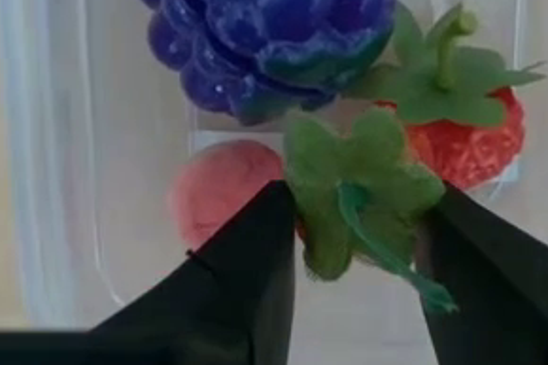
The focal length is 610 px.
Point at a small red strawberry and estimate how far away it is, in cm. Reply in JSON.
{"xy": [448, 87], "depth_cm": 11.3}
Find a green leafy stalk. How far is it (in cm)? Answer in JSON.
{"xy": [352, 193], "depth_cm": 9.3}
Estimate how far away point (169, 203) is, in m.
0.160
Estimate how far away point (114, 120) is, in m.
0.158
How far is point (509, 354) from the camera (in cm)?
6.7
